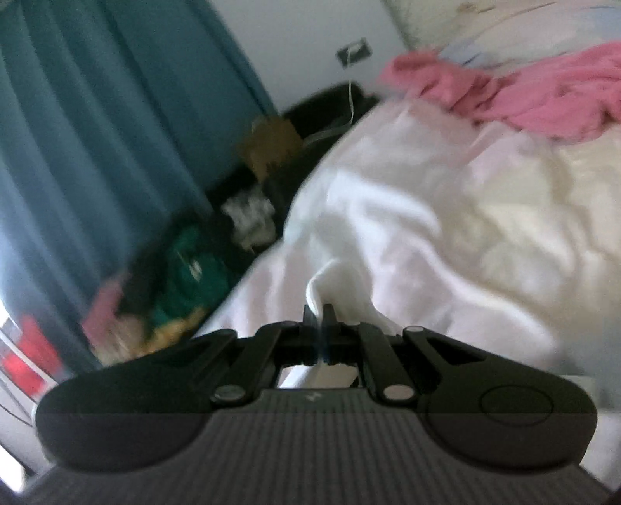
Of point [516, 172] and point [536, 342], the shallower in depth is point [536, 342].
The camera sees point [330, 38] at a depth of 1026 mm.
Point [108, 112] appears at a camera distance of 1043 mm.
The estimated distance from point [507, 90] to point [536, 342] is 391 mm.
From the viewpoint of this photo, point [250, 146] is 1239 mm away.
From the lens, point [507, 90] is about 326 mm away.
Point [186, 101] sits 1290 mm from the camera.
